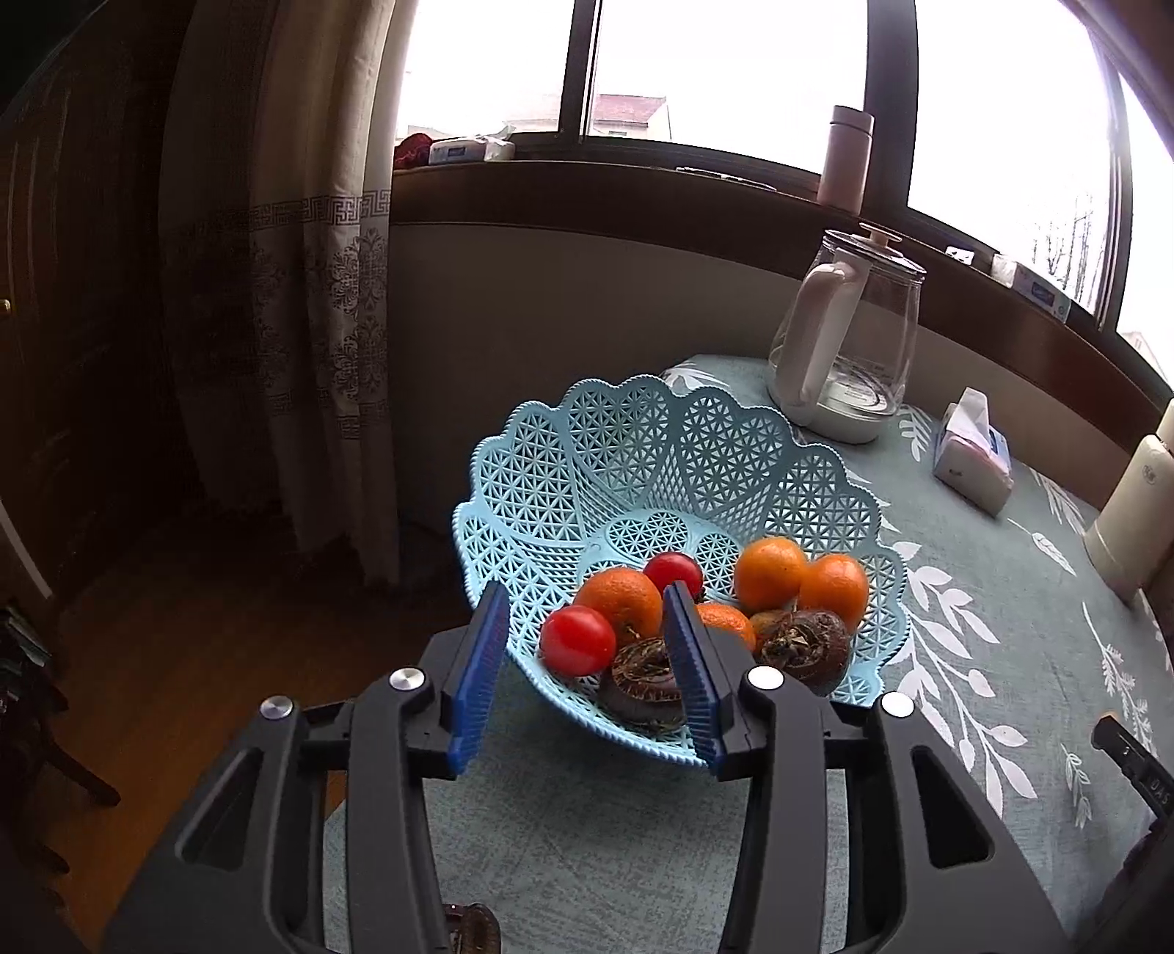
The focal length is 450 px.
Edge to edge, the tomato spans 0.028 m.
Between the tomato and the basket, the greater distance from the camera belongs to the basket.
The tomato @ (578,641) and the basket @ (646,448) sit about 0.149 m from each other.
